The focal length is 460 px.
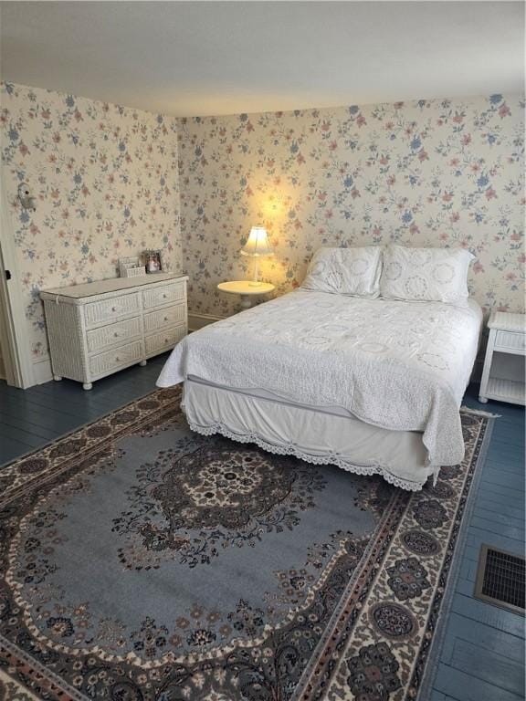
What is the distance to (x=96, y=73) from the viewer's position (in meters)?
2.85

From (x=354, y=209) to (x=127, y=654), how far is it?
3.60 m

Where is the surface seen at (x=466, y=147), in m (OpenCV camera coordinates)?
(1.55, -1.55, 3.54)

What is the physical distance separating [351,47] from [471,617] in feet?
8.40

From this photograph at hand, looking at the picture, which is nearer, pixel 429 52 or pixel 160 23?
pixel 160 23

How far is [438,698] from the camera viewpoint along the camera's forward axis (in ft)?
4.67

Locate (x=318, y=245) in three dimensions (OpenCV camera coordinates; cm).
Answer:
(51, -97, 430)

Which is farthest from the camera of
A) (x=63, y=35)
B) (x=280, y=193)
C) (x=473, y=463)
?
(x=280, y=193)

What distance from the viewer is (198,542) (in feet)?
6.76

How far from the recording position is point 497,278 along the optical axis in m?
3.66

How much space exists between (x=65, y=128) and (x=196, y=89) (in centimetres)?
108

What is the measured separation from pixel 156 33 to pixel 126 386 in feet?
7.98

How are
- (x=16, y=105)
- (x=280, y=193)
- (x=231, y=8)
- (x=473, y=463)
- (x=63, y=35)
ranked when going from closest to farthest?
1. (x=231, y=8)
2. (x=63, y=35)
3. (x=473, y=463)
4. (x=16, y=105)
5. (x=280, y=193)

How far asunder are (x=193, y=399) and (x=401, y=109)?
2812 mm

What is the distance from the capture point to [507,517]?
2262mm

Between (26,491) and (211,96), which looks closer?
(26,491)

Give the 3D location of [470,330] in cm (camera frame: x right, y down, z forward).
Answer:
(135, -13, 302)

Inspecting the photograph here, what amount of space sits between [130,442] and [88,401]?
76 centimetres

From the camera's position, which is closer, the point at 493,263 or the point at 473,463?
the point at 473,463

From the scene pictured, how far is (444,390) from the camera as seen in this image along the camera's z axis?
7.00ft

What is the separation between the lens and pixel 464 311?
331 cm

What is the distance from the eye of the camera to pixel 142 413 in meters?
3.24

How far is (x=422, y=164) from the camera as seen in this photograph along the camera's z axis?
3719 millimetres
